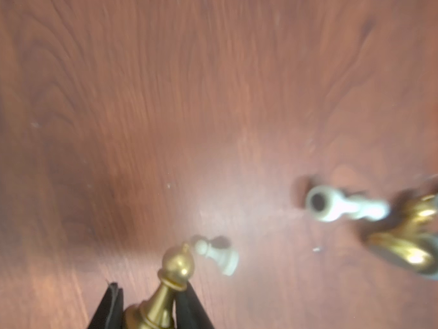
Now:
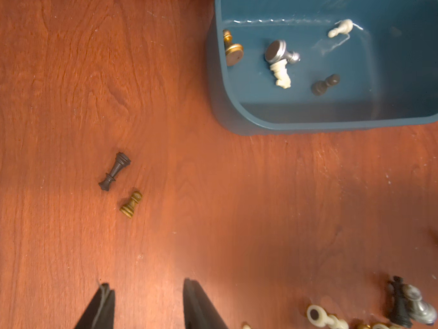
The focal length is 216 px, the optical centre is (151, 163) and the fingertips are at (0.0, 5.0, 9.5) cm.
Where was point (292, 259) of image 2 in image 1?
[272, 118]
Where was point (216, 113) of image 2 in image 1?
out of view
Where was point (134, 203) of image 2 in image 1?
out of view
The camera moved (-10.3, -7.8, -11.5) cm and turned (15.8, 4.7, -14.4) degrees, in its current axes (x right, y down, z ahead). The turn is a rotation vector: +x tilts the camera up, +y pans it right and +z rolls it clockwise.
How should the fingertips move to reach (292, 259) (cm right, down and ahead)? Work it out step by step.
Same point in image 1: (272, 118)
Lens distortion: small, but non-square pixels can throw off triangulation
Estimated depth ≈ 25.4 cm
Right of the camera ≈ 16.6 cm
Down from the camera ≈ 10.7 cm
Offset = (right, down, depth) − fingertips = (16.6, 10.7, 25.4) − (0.0, 5.0, 9.5) = (16.6, 5.7, 15.9) cm
Between the fingers? no
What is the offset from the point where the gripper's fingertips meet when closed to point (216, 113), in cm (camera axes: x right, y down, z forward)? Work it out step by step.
Same point in image 1: out of view, so can't triangulate
Estimated depth ≈ 24.6 cm
Right of the camera ≈ 7.4 cm
Down from the camera ≈ -5.3 cm
Offset = (right, down, depth) − fingertips = (7.4, -5.3, 24.6) − (0.0, 5.0, 9.5) = (7.4, -10.3, 15.1) cm
Between the fingers? no
